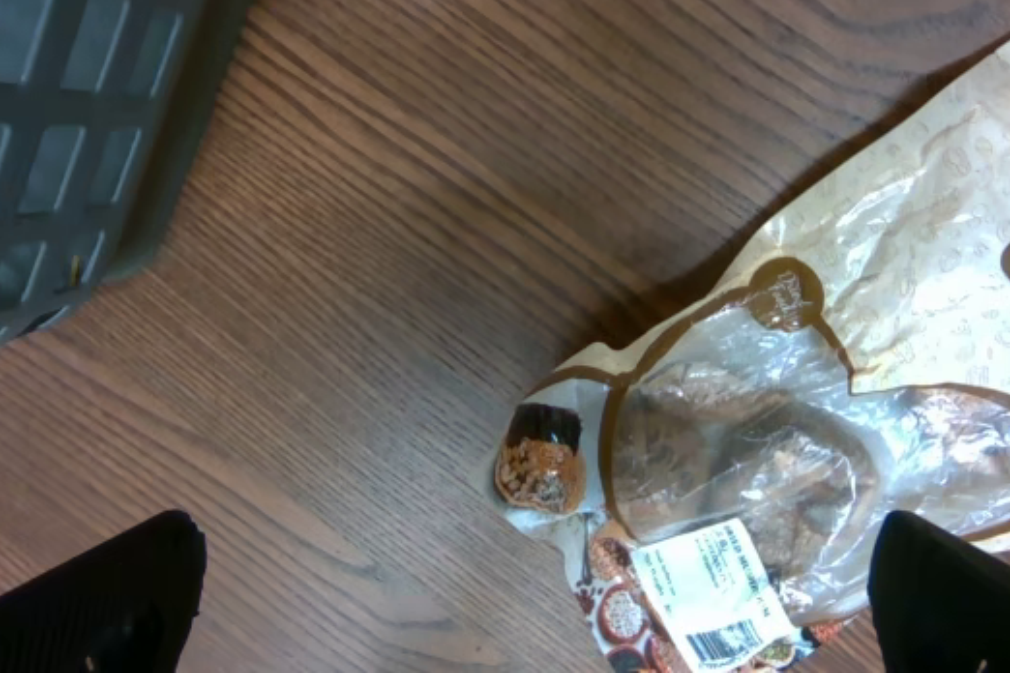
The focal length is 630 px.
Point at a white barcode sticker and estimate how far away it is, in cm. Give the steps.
Pixel: (711, 594)
Edges: (663, 620), (763, 571)
Span in pixels = √((763 - 663)² + (620 - 571)²) = 111 px
Physical span ≈ 3.8 cm
Distance from the camera = focal length × physical span / span in pixels = 630 × 3.8 / 111 = 21.6 cm
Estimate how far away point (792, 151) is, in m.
0.202
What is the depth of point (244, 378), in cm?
26.0
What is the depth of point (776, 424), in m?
0.197
